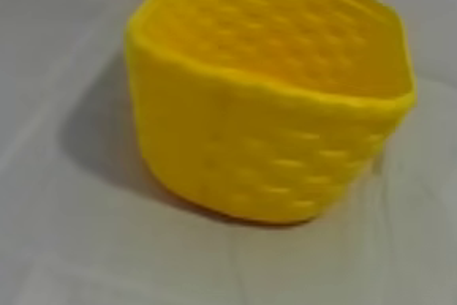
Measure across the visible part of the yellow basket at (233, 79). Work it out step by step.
Real size ≈ 17.7 cm
Edges: (126, 47), (387, 133)
Size in pixels = sqrt((387 - 126)^2 + (133 - 47)^2) = 275 px
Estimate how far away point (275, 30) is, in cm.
54.7
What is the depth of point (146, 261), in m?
0.395
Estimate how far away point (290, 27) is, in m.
0.545
